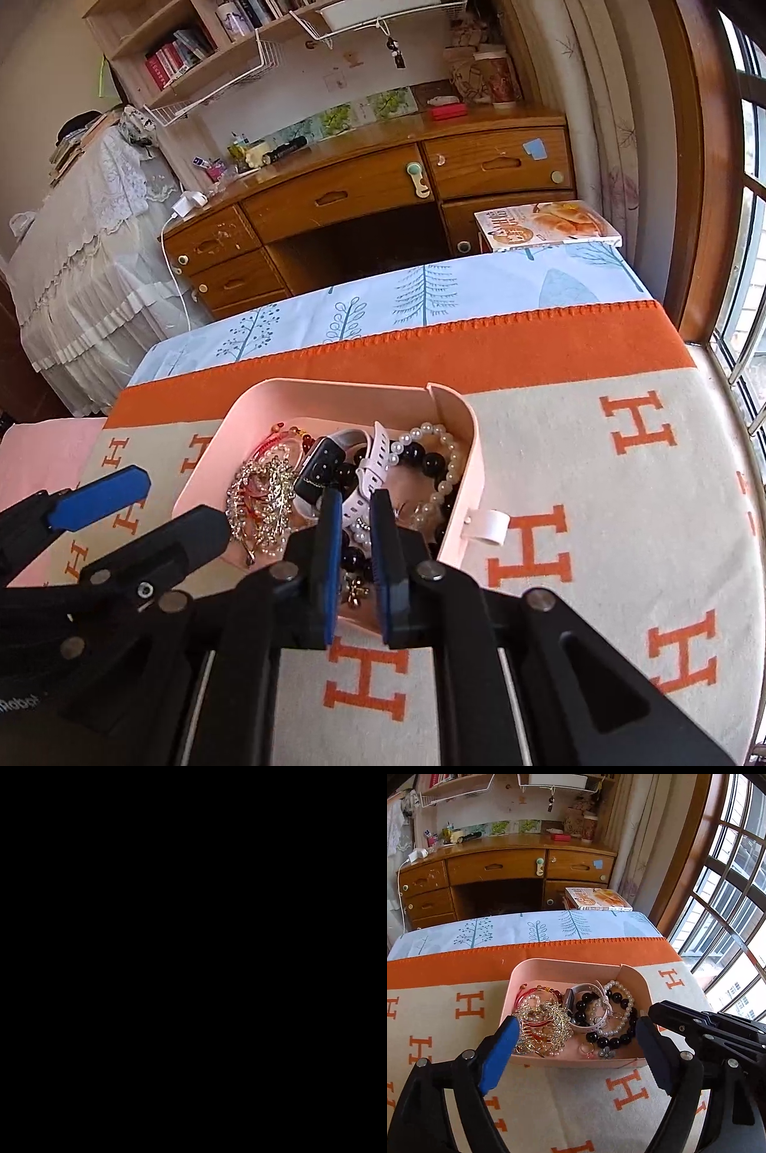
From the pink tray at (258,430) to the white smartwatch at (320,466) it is 8cm.
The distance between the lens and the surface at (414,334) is 31cm.
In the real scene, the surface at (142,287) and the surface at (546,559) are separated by 129cm, point to point.
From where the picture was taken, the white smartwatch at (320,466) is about 22cm away.
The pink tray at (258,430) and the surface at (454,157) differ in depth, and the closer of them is the pink tray at (258,430).
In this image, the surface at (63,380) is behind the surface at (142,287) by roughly 51cm.
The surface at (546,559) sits 16cm from the camera.
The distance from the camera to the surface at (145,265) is 99cm.
